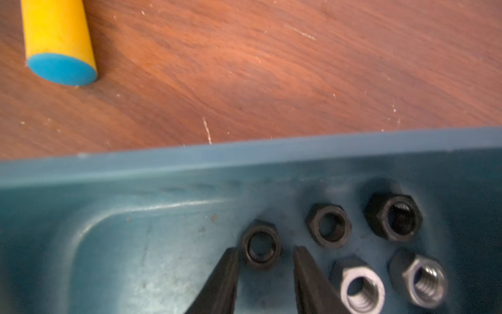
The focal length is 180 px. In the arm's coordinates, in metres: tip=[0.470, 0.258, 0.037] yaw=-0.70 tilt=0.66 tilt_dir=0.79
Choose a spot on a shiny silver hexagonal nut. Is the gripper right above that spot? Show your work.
Shiny silver hexagonal nut: pixel (417, 274)
Going straight down, the gripper lands at: (269, 259)
Offset right in the image ≈ 0.087 m
Offset up in the image ≈ -0.010 m
Image right, in the arm's axes = (cos(yaw), sin(yaw)) = (cos(-0.70), sin(-0.70)) = (0.765, -0.644)
Image up, in the arm's axes = (-sin(yaw), cos(yaw)) = (0.644, 0.765)
Move = offset right · image right + offset up · image up = 0.087 · (0.765, -0.644) + (-0.010) · (0.644, 0.765) = (0.060, -0.064) m
New position = tip + move = (0.470, 0.258) + (0.060, -0.064) = (0.530, 0.194) m
Distance to move = √(0.060² + (-0.064)²) = 0.088 m
Lined up (within 0.02 m)? 0.088 ≥ 0.02, so no
